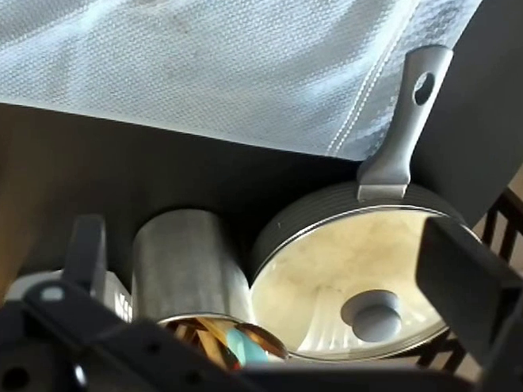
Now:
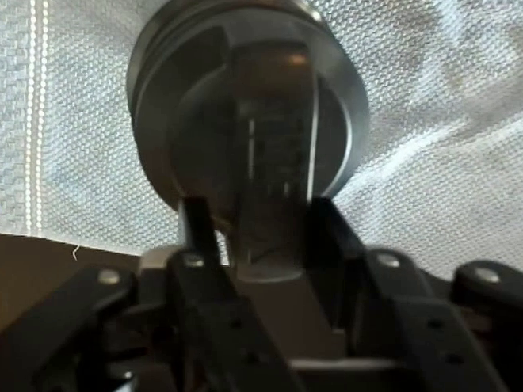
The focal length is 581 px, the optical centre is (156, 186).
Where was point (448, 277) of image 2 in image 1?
[150, 120]
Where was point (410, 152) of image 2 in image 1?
[103, 10]
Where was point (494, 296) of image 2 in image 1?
on the gripper
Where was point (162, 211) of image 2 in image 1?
out of view
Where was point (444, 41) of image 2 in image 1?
out of view
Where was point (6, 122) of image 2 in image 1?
out of view
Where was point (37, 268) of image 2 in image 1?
out of view
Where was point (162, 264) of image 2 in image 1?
on the gripper
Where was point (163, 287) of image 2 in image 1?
on the gripper
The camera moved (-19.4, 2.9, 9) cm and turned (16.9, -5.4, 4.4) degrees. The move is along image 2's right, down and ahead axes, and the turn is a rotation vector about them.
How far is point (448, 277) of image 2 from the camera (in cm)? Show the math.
Match in image 1: (150, 120)
Lens distortion: small
Corrected for the turn = (150, 120) rotated by (-16.9, 5.4, -4.4) degrees = (207, 291)
Shift in x = 207 - 448 = -241 px
Pixels from centre = 207 - 156 = 51 px
Depth = (focal length * move right - pixels from centre * move ahead) / shift = (581 * (-19.4) - 51 * 9) / (-241) = (-11271.4 - 459) / (-241) = -11730.4 / (-241) = 48.7 cm
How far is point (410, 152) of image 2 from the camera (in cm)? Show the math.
Match in image 1: (103, 10)
Lens distortion: small
Corrected for the turn = (103, 10) rotated by (-16.9, 5.4, -4.4) degrees = (153, 189)
Shift in x = 153 - 410 = -257 px
Pixels from centre = 153 - 156 = -3 px
Depth = (focal length * move right - pixels from centre * move ahead) / shift = (581 * (-19.4) - (-3) * 9) / (-257) = (-11271.4 - (-27)) / (-257) = -11244.4 / (-257) = 43.8 cm
